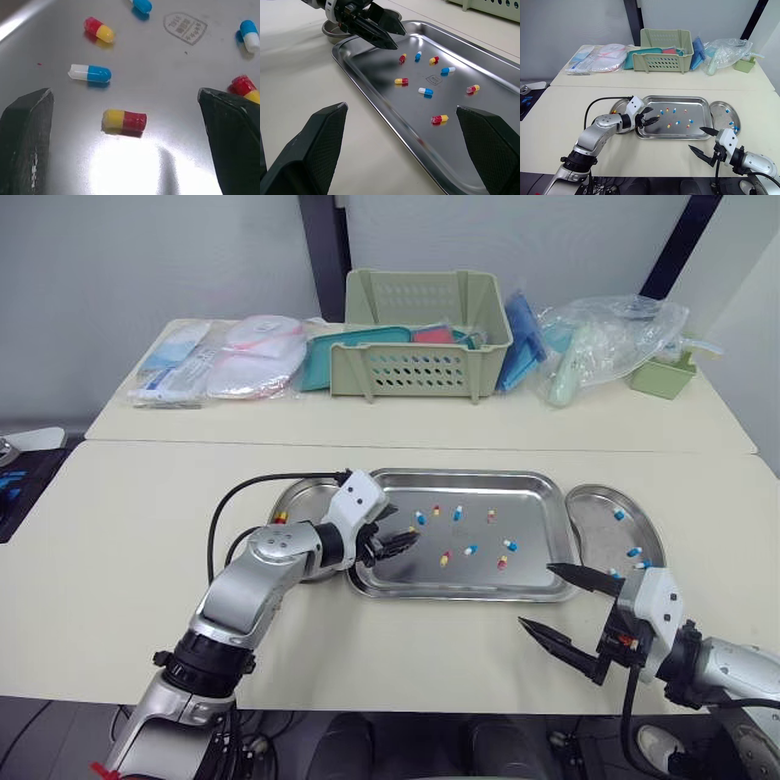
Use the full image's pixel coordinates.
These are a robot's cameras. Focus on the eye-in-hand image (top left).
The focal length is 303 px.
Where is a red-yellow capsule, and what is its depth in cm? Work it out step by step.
Pixel: (124, 120)
Endpoints: (101, 120), (145, 125)
Apparent span = √((145 - 101)² + (125 - 120)²) = 44 px
Actual span ≈ 1.9 cm
Depth = focal length · actual span / apparent span = 303 · 1.9 / 44 = 13.1 cm
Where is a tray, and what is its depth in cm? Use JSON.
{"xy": [47, 1], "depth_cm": 17.3}
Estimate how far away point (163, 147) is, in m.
0.127
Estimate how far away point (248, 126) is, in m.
0.073
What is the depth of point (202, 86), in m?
0.146
